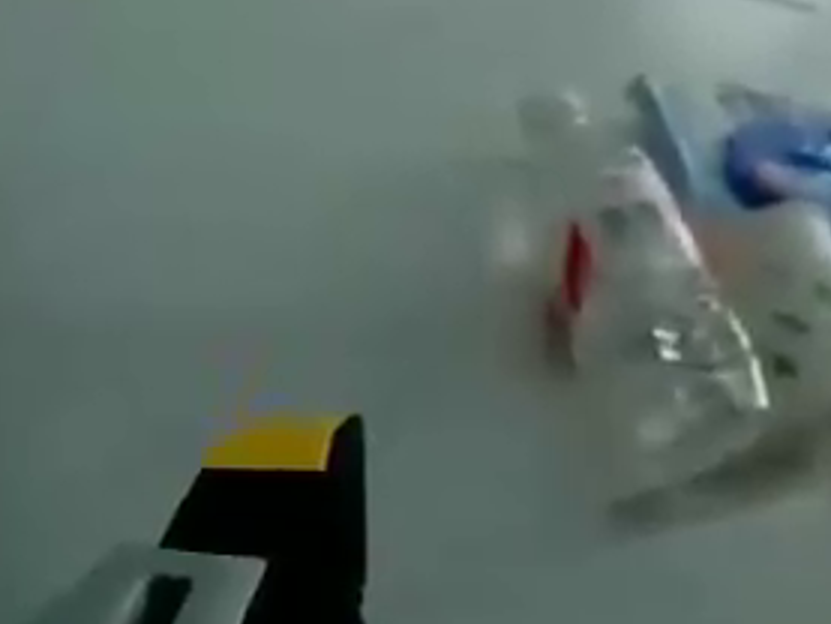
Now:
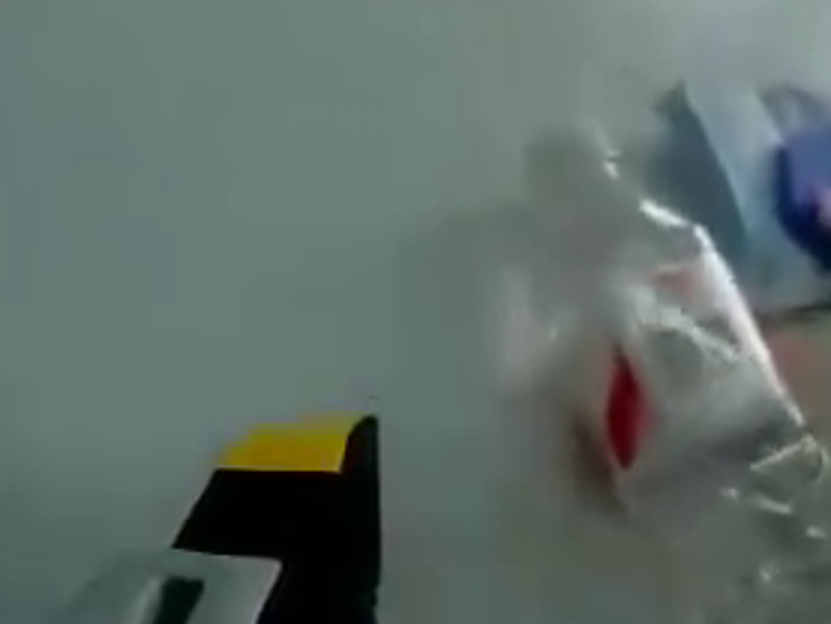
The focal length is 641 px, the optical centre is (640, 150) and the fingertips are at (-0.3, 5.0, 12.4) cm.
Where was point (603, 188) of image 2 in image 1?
[572, 132]
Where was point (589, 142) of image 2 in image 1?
[565, 102]
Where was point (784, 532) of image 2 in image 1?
[713, 395]
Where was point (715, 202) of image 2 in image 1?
[667, 162]
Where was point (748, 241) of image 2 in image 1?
[694, 193]
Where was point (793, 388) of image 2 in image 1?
[712, 269]
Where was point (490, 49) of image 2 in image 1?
[499, 52]
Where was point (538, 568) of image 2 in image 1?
[507, 416]
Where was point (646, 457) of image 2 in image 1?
[600, 335]
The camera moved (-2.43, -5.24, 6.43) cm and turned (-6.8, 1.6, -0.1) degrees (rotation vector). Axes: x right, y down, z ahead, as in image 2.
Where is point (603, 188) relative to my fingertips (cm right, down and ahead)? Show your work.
Same point in image 1: (572, 132)
Lens distortion: small
With the camera's turn undone = (572, 132) rotated by (6.8, -1.6, 0.1) degrees = (553, 55)
Disparity in y = 55 - 188 = -133 px
Pixels from centre = 55 - 150 = -95 px
Depth = (focal length * move down - pixels from centre * move ahead) / disparity = (641 * (-5.24) - (-95) * 6.43) / (-133) = (-3358.84 - (-610.85)) / (-133) = -2747.99 / (-133) = 20.7 cm
Right of the camera = (x - centre x) * depth / focal length = (603 - 640) * 20.7 / 641 = -1.2 cm
Down from the camera = (y - centre y) * depth / focal length = (188 - 150) * 20.7 / 641 = 1.2 cm
Offset = (right, down, depth) - fingertips = (-1.2, 1.2, 20.7) - (-0.3, 5.0, 12.4) = (-0.9, -3.8, 8.3) cm
If I closed now, would that point be between the fingertips? no
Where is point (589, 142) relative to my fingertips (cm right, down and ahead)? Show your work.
Same point in image 1: (565, 102)
Lens distortion: small
With the camera's turn undone = (565, 102) rotated by (6.8, -1.6, 0.1) degrees = (546, 24)
Disparity in y = 24 - 142 = -118 px
Pixels from centre = 24 - 150 = -126 px
Depth = (focal length * move down - pixels from centre * move ahead) / disparity = (641 * (-5.24) - (-126) * 6.43) / (-118) = (-3358.84 - (-810.18)) / (-118) = -2548.66 / (-118) = 21.6 cm
Right of the camera = (x - centre x) * depth / focal length = (589 - 640) * 21.6 / 641 = -1.7 cm
Down from the camera = (y - centre y) * depth / focal length = (142 - 150) * 21.6 / 641 = -0.3 cm
Offset = (right, down, depth) - fingertips = (-1.7, -0.3, 21.6) - (-0.3, 5.0, 12.4) = (-1.4, -5.3, 9.2) cm
If I closed now, would that point be between the fingertips? no
